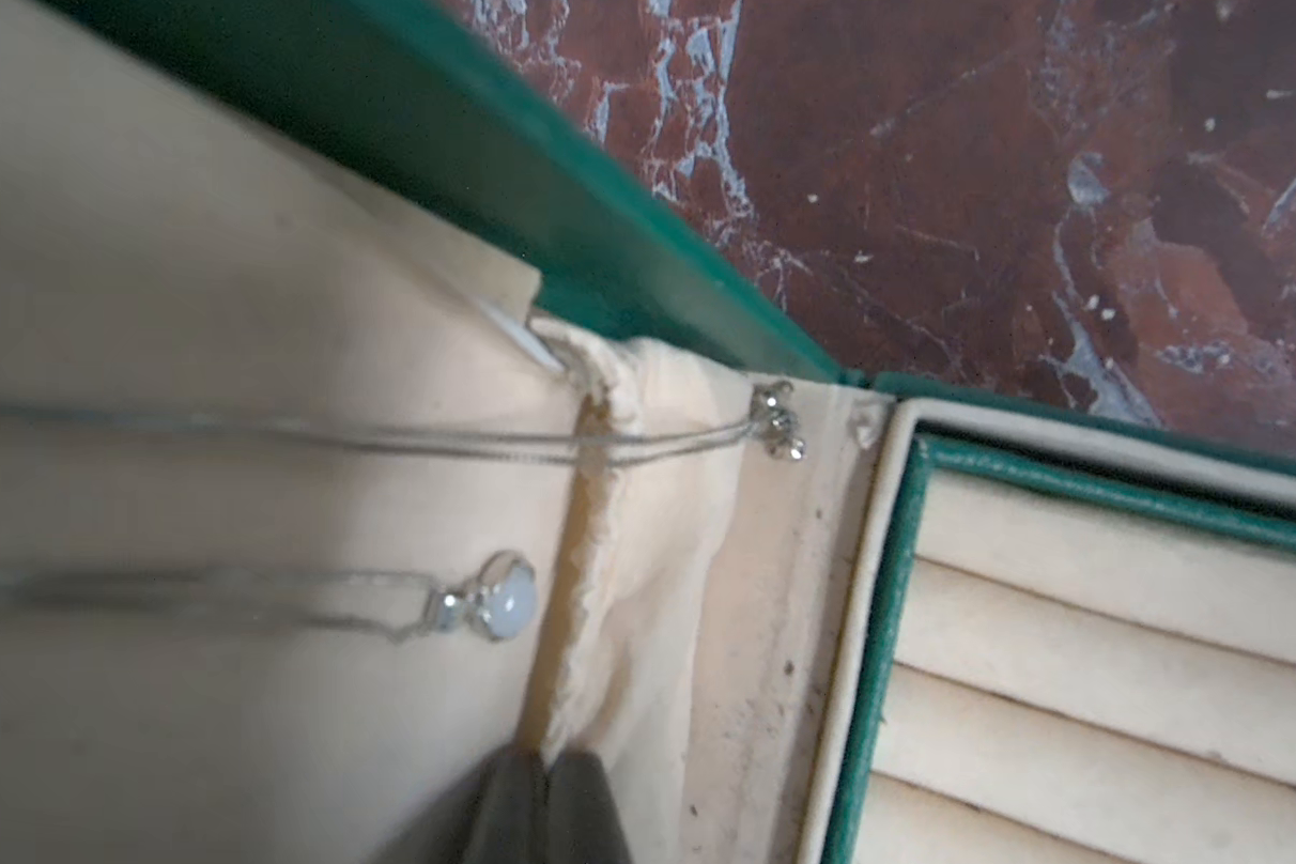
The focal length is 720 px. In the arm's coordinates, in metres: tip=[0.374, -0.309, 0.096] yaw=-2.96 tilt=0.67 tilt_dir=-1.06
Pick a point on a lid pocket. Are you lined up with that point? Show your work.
Lid pocket: pixel (656, 548)
Where the gripper would land if lowered vertically: (630, 660)
Offset right in the picture ≈ 0.015 m
Offset up in the picture ≈ 0.030 m
Picture right, in the arm's axes = (cos(yaw), sin(yaw)) = (cos(-2.96), sin(-2.96)) = (-0.984, -0.181)
Picture up, in the arm's axes = (-sin(yaw), cos(yaw)) = (0.181, -0.984)
Move = offset right · picture right + offset up · picture up = 0.015 · (-0.984, -0.181) + 0.030 · (0.181, -0.984) = (-0.009, -0.032) m
New position = tip + move = (0.374, -0.309) + (-0.009, -0.032) = (0.365, -0.341) m
Distance to move = √((-0.009)² + (-0.032)²) = 0.033 m
Lined up (within 0.02 m)? 0.033 ≥ 0.02, so no
